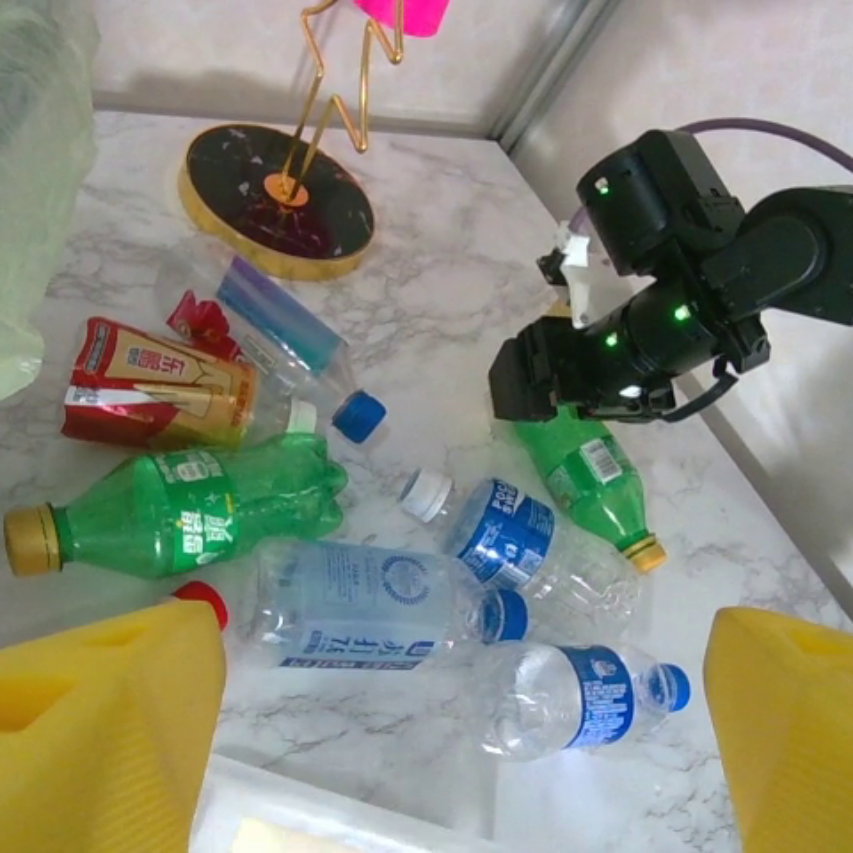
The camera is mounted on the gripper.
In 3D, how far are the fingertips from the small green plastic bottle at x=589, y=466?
approximately 40.8 cm
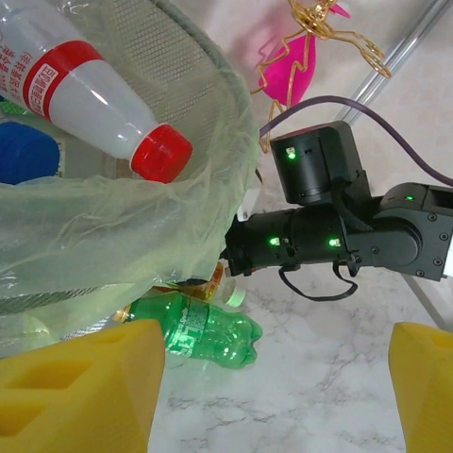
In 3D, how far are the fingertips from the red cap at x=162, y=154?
approximately 12.8 cm
